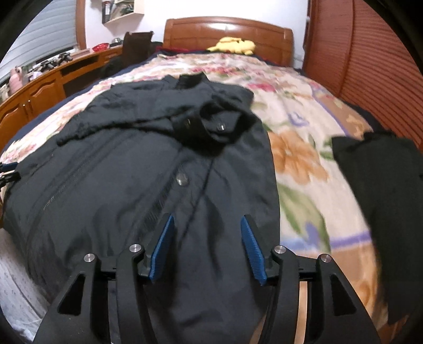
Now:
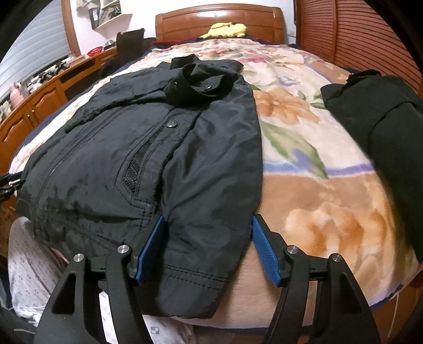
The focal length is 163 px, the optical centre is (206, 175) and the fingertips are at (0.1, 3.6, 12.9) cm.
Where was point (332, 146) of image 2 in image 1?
[338, 213]
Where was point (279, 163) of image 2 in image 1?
[292, 242]
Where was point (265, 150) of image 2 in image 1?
[282, 228]
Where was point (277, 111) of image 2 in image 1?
[289, 164]
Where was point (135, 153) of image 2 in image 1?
[143, 221]
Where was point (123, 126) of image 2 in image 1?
[124, 167]
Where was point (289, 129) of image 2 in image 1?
[301, 192]
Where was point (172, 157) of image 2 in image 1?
[188, 235]
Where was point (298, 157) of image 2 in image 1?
[309, 232]
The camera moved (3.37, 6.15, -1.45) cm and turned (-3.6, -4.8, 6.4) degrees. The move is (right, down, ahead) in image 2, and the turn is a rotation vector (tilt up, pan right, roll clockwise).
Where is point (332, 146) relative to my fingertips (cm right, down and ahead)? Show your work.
In image 1: (338, 213)
Lens distortion: too large to triangulate
Estimated depth ≈ 17.2 cm
Right of the camera ≈ 17.2 cm
Down from the camera ≈ -4.0 cm
From the fingertips = (right, down, depth) − fingertips = (17.2, -4.0, 17.2) − (0.1, 3.6, 12.9) = (17.1, -7.6, 4.3) cm
Would closing now pinch that exact spot? no
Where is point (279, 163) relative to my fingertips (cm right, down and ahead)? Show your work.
In image 1: (292, 242)
Lens distortion: too large to triangulate
Estimated depth ≈ 15.5 cm
Right of the camera ≈ 7.4 cm
Down from the camera ≈ -1.2 cm
From the fingertips = (right, down, depth) − fingertips = (7.4, -1.2, 15.5) − (0.1, 3.6, 12.9) = (7.3, -4.8, 2.6) cm
Would closing now pinch that exact spot? no
